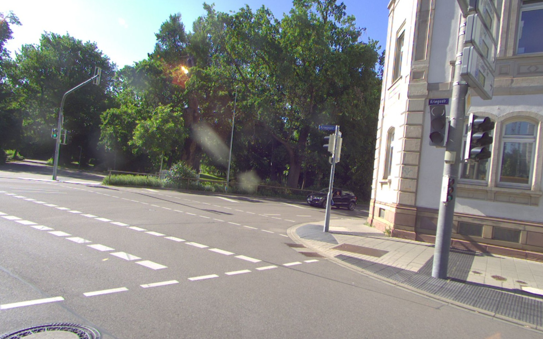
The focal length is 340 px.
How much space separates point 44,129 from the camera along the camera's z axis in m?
51.0

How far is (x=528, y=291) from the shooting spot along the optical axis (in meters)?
5.96

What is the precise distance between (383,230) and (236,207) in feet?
25.3

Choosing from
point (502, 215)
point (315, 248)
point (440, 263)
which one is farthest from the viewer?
point (502, 215)

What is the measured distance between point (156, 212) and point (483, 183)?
34.6 ft

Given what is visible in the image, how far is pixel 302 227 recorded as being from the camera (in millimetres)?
12403

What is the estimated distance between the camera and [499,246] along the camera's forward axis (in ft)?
30.4

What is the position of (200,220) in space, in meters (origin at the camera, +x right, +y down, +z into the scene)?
(-2.28, 1.60, 11.08)

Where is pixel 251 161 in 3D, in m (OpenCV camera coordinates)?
(-3.97, -1.42, 67.72)

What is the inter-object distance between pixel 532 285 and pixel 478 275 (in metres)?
0.94

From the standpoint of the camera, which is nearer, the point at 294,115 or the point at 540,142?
the point at 540,142

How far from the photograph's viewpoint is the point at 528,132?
9318 mm

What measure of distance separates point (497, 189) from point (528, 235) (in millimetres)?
1399

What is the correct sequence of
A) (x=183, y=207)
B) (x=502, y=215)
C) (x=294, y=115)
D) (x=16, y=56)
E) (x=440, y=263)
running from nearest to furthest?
1. (x=440, y=263)
2. (x=502, y=215)
3. (x=183, y=207)
4. (x=294, y=115)
5. (x=16, y=56)

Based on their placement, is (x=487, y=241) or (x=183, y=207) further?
(x=183, y=207)

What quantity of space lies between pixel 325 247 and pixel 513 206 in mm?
5543

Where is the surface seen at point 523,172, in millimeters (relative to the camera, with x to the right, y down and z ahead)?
(7161, 92, 9314)

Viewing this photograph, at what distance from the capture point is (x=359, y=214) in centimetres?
2255

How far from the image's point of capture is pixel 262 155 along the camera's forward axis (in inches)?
3119

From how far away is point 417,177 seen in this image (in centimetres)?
1066

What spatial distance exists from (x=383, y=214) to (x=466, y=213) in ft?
12.0

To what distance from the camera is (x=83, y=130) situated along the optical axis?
50.9 metres

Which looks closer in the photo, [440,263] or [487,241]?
[440,263]
